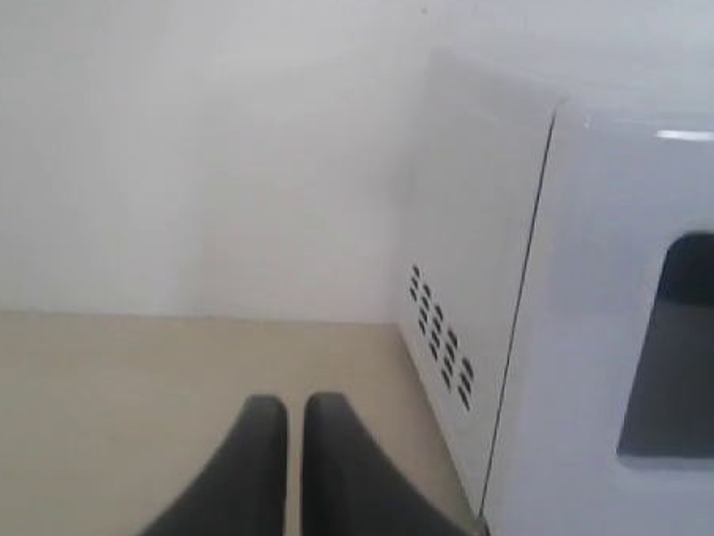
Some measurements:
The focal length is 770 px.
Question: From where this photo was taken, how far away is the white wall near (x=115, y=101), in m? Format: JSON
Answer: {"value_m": 0.570}

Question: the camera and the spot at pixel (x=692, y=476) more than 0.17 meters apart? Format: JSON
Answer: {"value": true}

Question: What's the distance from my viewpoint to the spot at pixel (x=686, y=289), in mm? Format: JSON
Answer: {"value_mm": 357}

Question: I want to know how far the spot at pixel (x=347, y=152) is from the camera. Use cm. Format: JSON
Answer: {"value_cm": 60.5}

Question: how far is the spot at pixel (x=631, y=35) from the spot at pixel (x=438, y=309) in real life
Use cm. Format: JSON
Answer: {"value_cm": 25.3}

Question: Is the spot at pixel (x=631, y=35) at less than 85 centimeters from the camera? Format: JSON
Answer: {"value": true}

